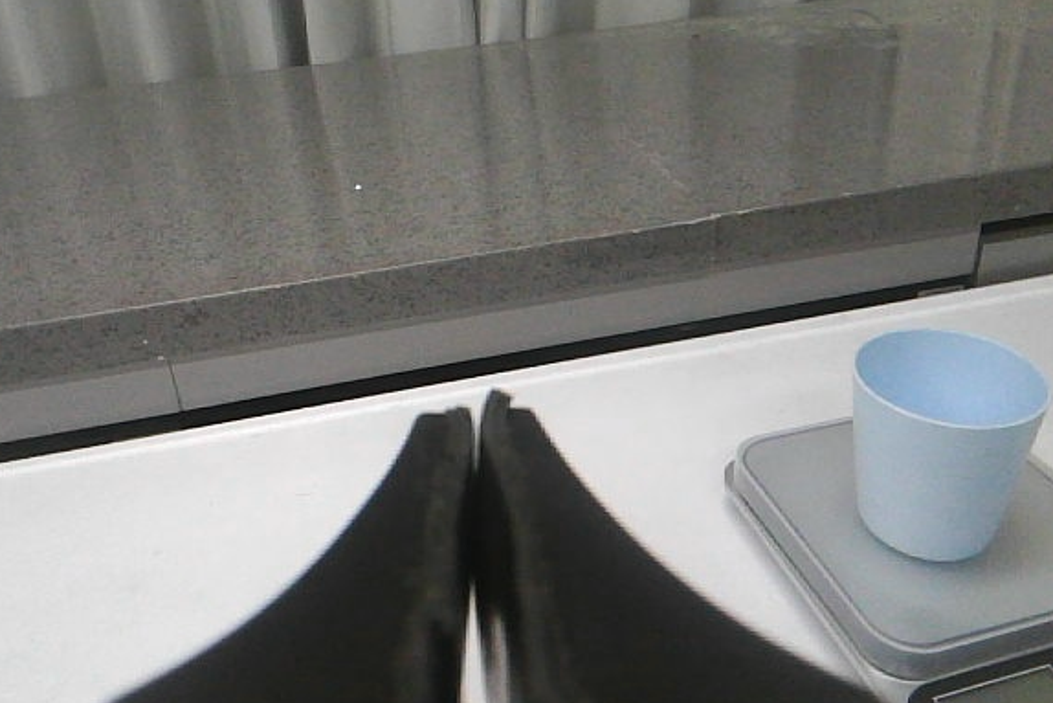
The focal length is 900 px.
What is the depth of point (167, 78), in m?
1.100
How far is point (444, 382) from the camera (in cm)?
63.9
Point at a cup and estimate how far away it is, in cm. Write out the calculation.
Pixel: (951, 406)
Endpoints: (890, 545), (969, 334)
Size in pixels = √((969 - 890)² + (545 - 334)²) = 225 px
Actual size ≈ 10.2 cm
Distance from the camera = focal length × actual size / size in pixels = 900 × 10.2 / 225 = 40.8 cm
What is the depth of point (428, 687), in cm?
6.1
